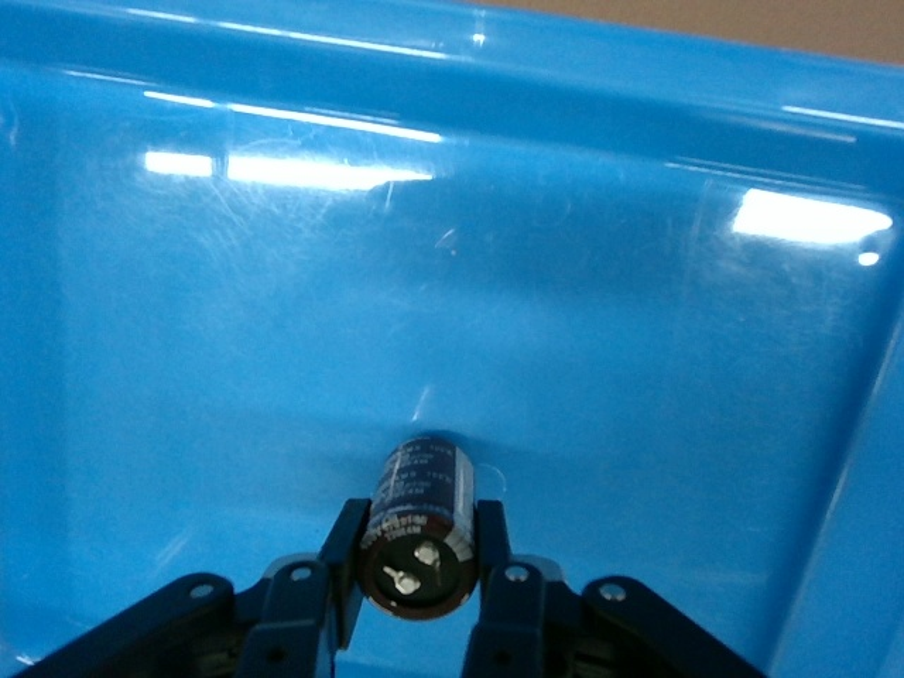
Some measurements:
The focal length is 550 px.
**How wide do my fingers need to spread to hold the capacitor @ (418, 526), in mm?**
~26 millimetres

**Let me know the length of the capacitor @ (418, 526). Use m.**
~0.05 metres

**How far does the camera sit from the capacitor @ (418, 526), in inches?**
~5 inches

